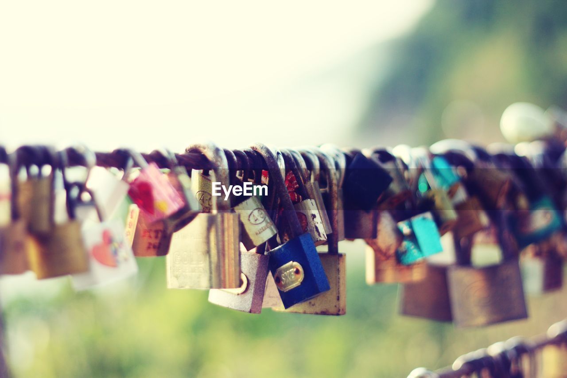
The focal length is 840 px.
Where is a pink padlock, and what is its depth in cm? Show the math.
Location: (153, 190)
Edges: (129, 150), (168, 216)
Span in the image = √((168 − 129)² + (216 − 150)²) = 77 px
True span ≈ 4.0 cm
Depth = focal length × true span ÷ span in the image = 840 × 4.0 ÷ 77 = 43.6 cm
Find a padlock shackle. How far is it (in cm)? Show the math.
Location: (333, 198)
Edges: (326, 153), (336, 254)
Span in the image = √((336 − 326)² + (254 − 153)²) = 101 px
True span ≈ 6.3 cm
Depth = focal length × true span ÷ span in the image = 840 × 6.3 ÷ 101 = 52.4 cm
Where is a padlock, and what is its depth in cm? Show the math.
Location: (293, 251)
Edges: (264, 145), (305, 300)
Span in the image = √((305 − 264)² + (300 − 145)²) = 160 px
True span ≈ 9.3 cm
Depth = focal length × true span ÷ span in the image = 840 × 9.3 ÷ 160 = 48.8 cm
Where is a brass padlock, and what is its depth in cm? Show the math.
Location: (328, 262)
Edges: (325, 313), (329, 158)
Span in the image = √((329 − 325)² + (313 − 158)²) = 155 px
True span ≈ 9.6 cm
Depth = focal length × true span ÷ span in the image = 840 × 9.6 ÷ 155 = 52.0 cm
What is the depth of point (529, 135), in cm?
72.8
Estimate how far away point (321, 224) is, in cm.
50.9
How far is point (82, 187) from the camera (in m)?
0.42
